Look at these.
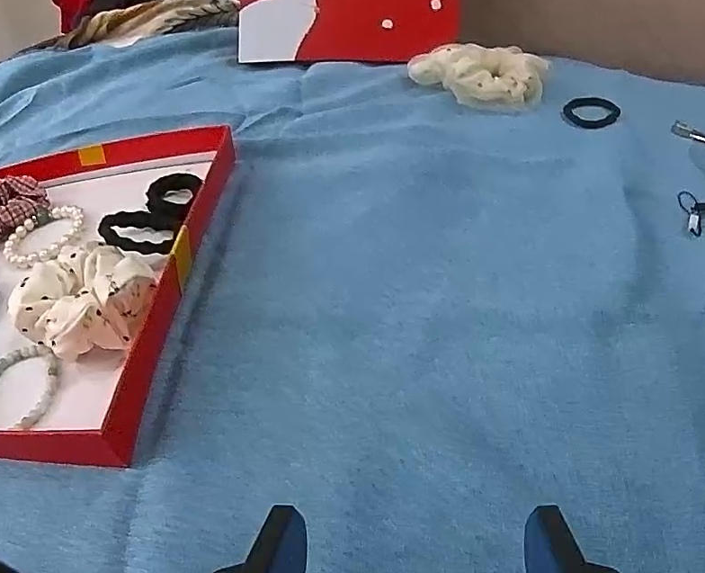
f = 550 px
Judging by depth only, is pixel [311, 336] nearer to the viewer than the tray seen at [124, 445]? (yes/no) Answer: No
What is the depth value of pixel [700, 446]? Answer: 207 mm
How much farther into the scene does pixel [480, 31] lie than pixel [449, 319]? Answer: 326 mm
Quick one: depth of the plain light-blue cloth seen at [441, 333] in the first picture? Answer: 271 mm
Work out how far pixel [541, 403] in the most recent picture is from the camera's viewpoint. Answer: 235 mm
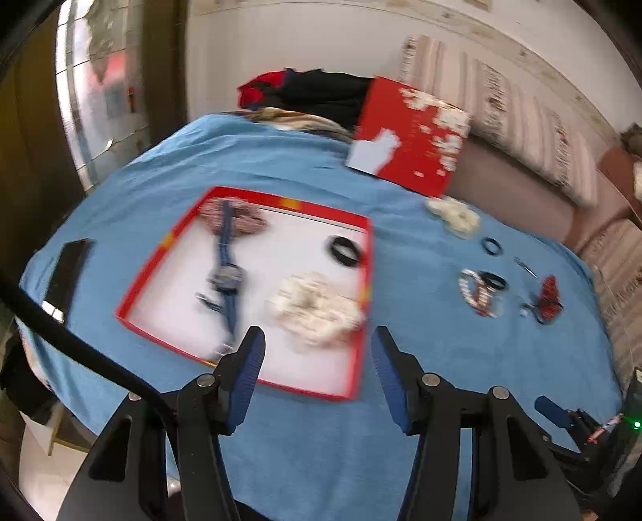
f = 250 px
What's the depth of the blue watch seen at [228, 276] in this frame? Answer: 274 mm
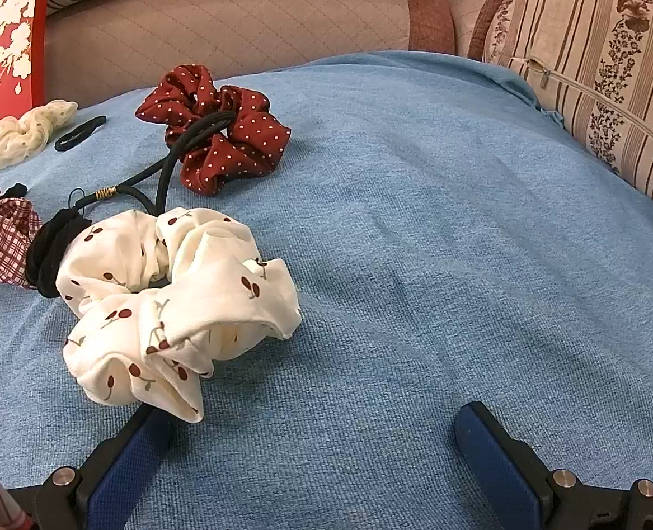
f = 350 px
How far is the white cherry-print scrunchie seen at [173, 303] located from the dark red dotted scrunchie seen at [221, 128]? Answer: 134 mm
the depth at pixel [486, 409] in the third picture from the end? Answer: 235 mm
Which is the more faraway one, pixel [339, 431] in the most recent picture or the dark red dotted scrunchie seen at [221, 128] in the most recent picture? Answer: The dark red dotted scrunchie seen at [221, 128] in the most recent picture
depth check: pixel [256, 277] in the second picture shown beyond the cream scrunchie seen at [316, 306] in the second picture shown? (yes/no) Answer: Yes
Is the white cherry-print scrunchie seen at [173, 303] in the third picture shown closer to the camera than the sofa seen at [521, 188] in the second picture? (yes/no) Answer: Yes
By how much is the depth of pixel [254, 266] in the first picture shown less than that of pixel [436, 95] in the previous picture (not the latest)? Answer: 104 mm
